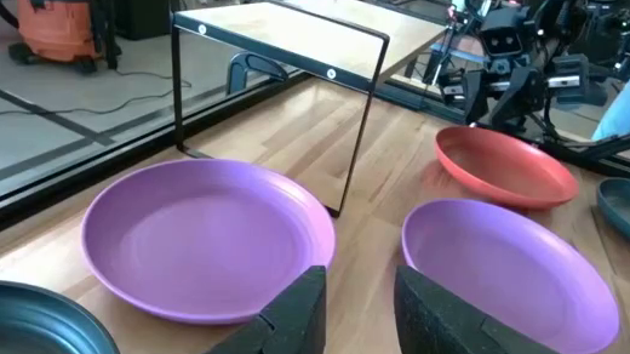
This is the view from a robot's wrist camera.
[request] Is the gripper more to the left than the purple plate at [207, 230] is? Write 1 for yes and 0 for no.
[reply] 0
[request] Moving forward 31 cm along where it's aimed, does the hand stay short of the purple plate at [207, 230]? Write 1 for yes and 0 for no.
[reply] 0
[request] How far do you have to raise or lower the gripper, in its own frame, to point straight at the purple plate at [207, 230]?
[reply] down by 7.6 cm
